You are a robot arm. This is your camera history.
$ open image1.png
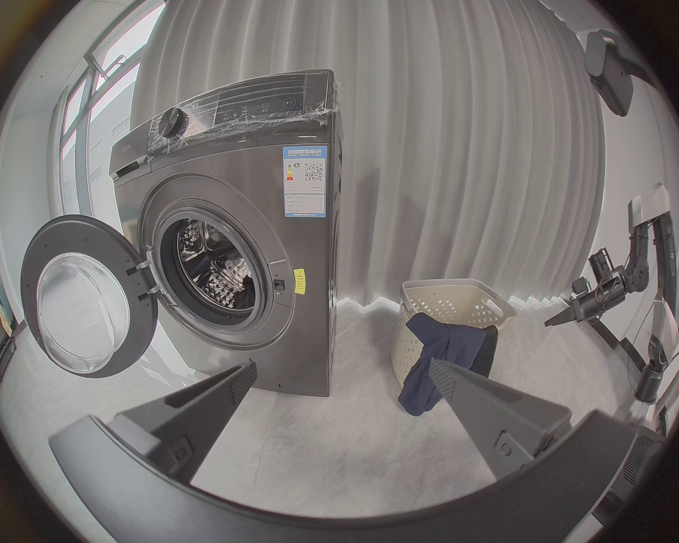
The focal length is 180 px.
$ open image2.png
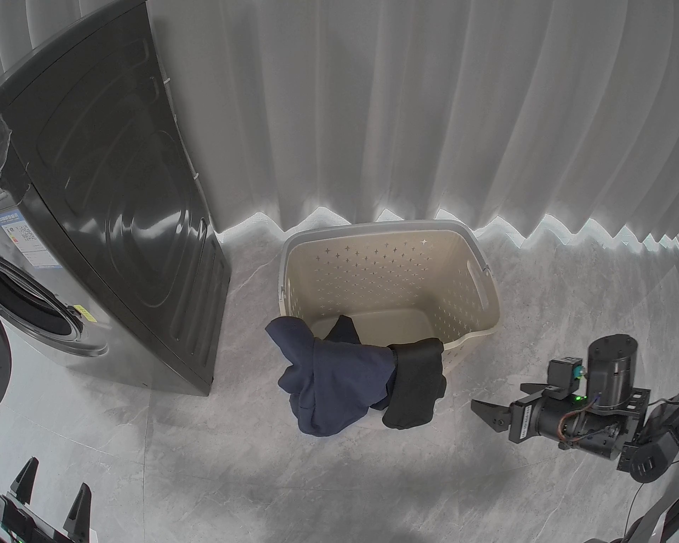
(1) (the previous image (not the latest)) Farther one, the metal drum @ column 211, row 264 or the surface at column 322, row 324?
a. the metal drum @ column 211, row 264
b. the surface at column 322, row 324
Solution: a. the metal drum @ column 211, row 264
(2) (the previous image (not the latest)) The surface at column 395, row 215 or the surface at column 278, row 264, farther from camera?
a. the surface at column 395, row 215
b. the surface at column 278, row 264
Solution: a. the surface at column 395, row 215
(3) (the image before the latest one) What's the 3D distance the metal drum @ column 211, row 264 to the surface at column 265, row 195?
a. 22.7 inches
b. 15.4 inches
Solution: a. 22.7 inches
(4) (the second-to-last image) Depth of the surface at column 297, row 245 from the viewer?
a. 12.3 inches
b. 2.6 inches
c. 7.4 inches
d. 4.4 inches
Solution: a. 12.3 inches
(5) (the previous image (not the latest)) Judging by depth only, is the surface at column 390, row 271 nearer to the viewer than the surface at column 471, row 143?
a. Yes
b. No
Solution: b. No
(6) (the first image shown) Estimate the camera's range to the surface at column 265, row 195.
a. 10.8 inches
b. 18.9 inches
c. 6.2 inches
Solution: a. 10.8 inches
